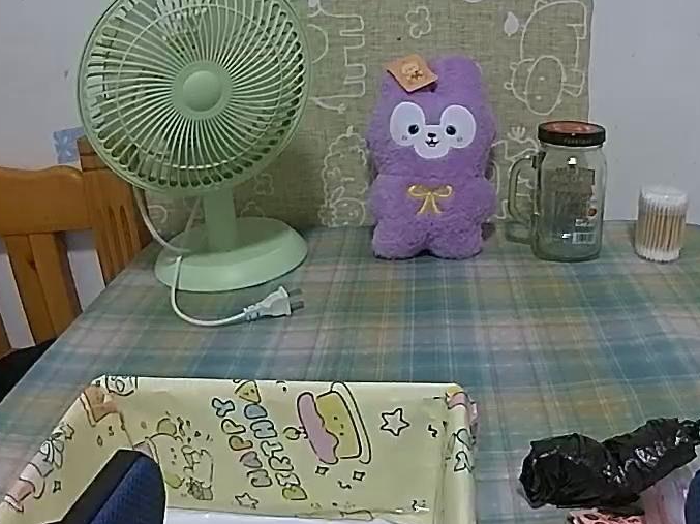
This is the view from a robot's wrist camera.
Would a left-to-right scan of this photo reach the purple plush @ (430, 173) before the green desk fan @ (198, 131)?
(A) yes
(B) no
(B)
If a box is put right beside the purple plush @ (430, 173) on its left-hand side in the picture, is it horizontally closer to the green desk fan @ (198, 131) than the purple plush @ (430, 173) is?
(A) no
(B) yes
(B)
